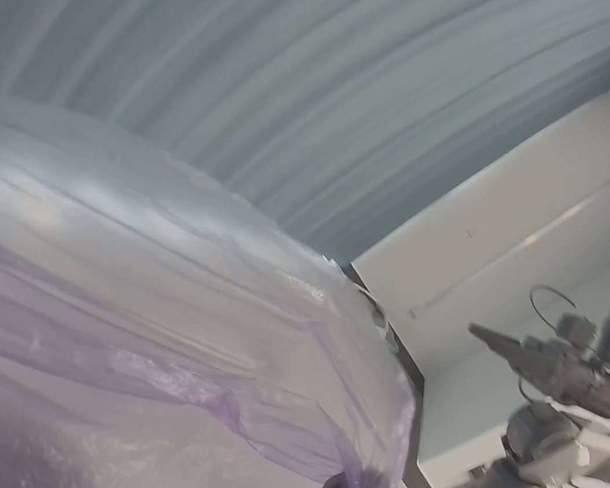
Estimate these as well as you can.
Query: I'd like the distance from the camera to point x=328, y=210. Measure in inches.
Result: 55.9 inches.
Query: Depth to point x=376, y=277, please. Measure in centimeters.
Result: Depth: 206.5 centimeters.
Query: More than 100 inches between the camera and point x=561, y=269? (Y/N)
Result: N.
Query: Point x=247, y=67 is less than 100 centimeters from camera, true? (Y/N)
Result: Y.
